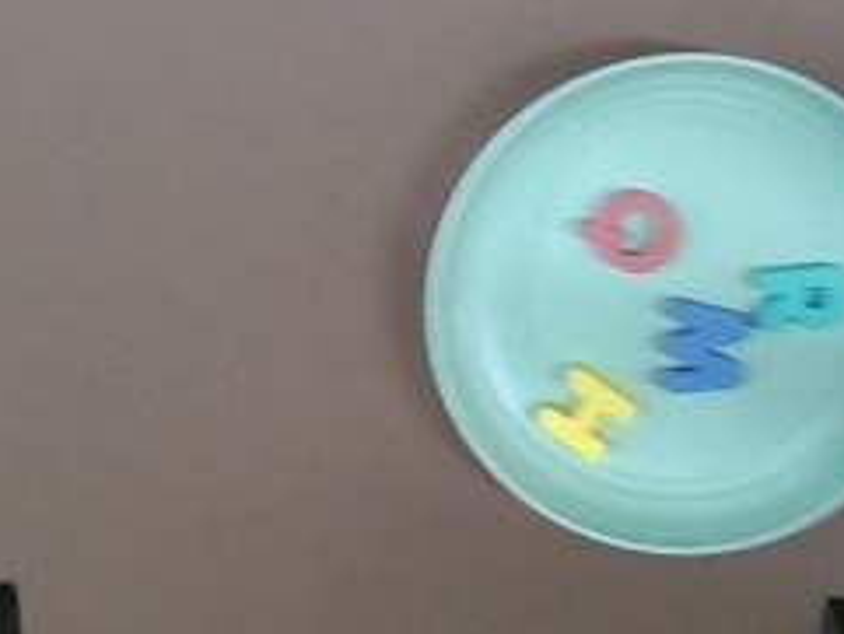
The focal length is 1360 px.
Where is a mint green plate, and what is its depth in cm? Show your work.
Pixel: (719, 436)
Edges: (688, 54), (688, 551)
Size in the image = 551 − 54 = 497 px
True size ≈ 20.0 cm
Distance from the camera = focal length × true size ÷ size in the image = 1360 × 20.0 ÷ 497 = 54.7 cm
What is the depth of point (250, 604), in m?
0.576
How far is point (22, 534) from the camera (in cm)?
57.2
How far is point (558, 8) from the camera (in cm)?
53.1
